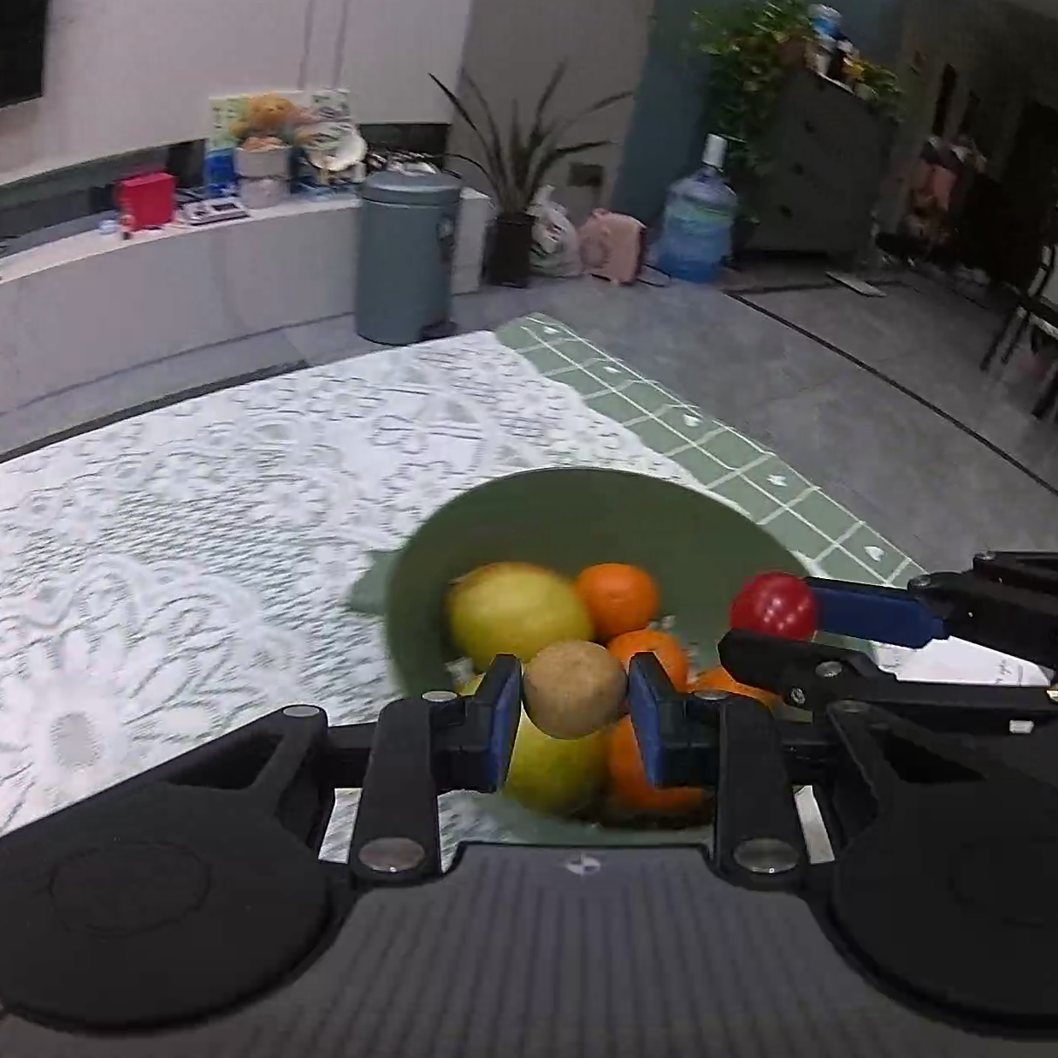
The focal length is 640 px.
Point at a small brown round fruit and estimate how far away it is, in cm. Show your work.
Location: (576, 681)
Edges: (574, 641), (574, 738)
Size in the image = 738 - 641 = 97 px
Actual size ≈ 2.2 cm
Distance = focal length · actual size / size in the image = 640 · 2.2 / 97 = 14.5 cm
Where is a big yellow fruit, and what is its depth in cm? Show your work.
Location: (504, 608)
Edges: (451, 632), (573, 590)
Size in the image = √((573 - 451)² + (632 - 590)²) = 129 px
Actual size ≈ 5.9 cm
Distance = focal length · actual size / size in the image = 640 · 5.9 / 129 = 29.3 cm
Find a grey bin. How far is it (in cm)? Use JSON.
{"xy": [409, 214], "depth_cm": 129.1}
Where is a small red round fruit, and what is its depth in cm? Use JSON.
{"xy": [775, 604], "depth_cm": 19.5}
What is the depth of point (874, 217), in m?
3.144
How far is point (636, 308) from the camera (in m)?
1.967
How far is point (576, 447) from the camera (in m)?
0.492
